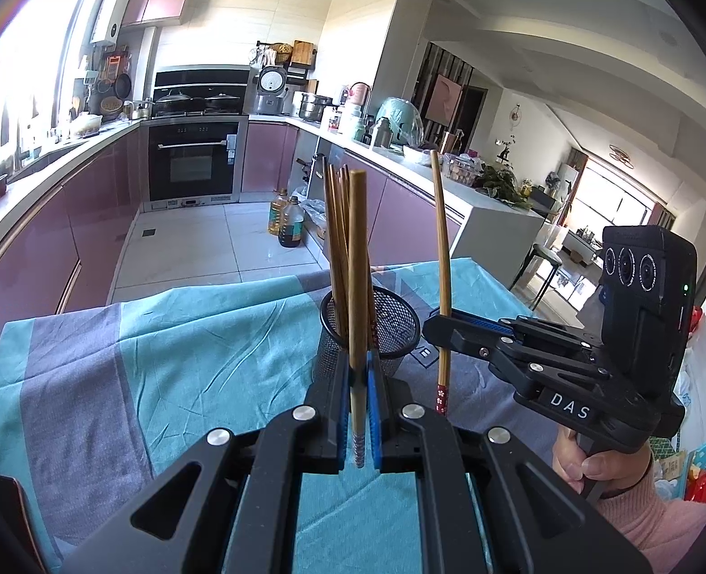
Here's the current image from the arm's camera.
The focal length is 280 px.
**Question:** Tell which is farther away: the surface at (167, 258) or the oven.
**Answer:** the oven

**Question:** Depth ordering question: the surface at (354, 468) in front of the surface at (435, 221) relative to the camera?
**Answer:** yes

